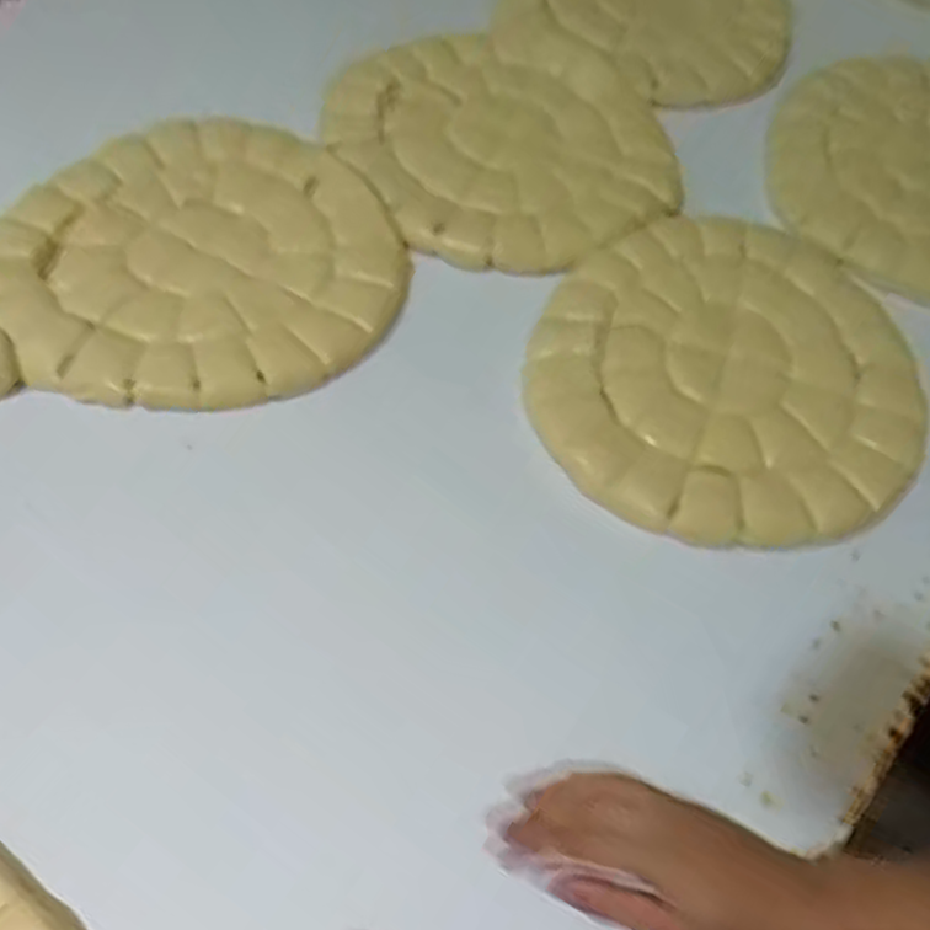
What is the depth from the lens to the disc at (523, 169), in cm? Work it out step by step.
Opposite edges: (321, 139), (669, 139)
Real size parallel to the image plane ≈ 30.1 cm
Apparent size = 669 - 321 = 348 px
Focal length ≈ 900 px
Depth = focal length * real size / apparent size = 900 * 30.1 / 348 = 77.8 cm
